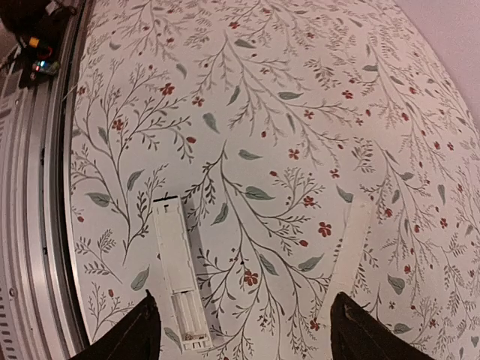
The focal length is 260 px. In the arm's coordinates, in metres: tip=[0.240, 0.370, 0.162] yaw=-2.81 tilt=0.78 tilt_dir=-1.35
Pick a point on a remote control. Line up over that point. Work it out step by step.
Remote control: pixel (176, 271)
Where the gripper would land: (228, 282)
Gap right in the picture ≈ -0.048 m
Gap up in the picture ≈ 0.012 m
Picture right, in the arm's axes = (cos(yaw), sin(yaw)) = (cos(-2.81), sin(-2.81)) = (-0.946, -0.326)
Picture up, in the arm's axes = (-sin(yaw), cos(yaw)) = (0.326, -0.946)
Move = gap right · picture right + gap up · picture up = -0.048 · (-0.946, -0.326) + 0.012 · (0.326, -0.946) = (0.049, 0.004) m
Goal = tip + move = (0.240, 0.370) + (0.049, 0.004) = (0.289, 0.374) m
Length of the move = √(0.049² + 0.004²) = 0.049 m
Lined up before the move (within 0.02 m)? 0.049 ≥ 0.02, so no
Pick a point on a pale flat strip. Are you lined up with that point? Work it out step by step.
Pale flat strip: pixel (352, 248)
Where the gripper would land: (228, 282)
Gap right in the picture ≈ 0.139 m
Gap up in the picture ≈ 0.026 m
Picture right, in the arm's axes = (cos(yaw), sin(yaw)) = (cos(-2.81), sin(-2.81)) = (-0.946, -0.326)
Picture up, in the arm's axes = (-sin(yaw), cos(yaw)) = (0.326, -0.946)
Move = gap right · picture right + gap up · picture up = 0.139 · (-0.946, -0.326) + 0.026 · (0.326, -0.946) = (-0.123, -0.070) m
Goal = tip + move = (0.240, 0.370) + (-0.123, -0.070) = (0.117, 0.300) m
Length of the move = √((-0.123)² + (-0.070)²) = 0.142 m
Lined up (within 0.02 m)? 0.142 ≥ 0.02, so no
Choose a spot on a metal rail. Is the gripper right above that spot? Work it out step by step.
Metal rail: pixel (37, 226)
Where the gripper would land: (228, 282)
Gap right in the picture ≈ -0.227 m
Gap up in the picture ≈ 0.047 m
Picture right, in the arm's axes = (cos(yaw), sin(yaw)) = (cos(-2.81), sin(-2.81)) = (-0.946, -0.326)
Picture up, in the arm's axes = (-sin(yaw), cos(yaw)) = (0.326, -0.946)
Move = gap right · picture right + gap up · picture up = -0.227 · (-0.946, -0.326) + 0.047 · (0.326, -0.946) = (0.230, 0.030) m
Goal = tip + move = (0.240, 0.370) + (0.230, 0.030) = (0.470, 0.400) m
Length of the move = √(0.230² + 0.030²) = 0.232 m
Lined up (within 0.02 m)? 0.232 ≥ 0.02, so no
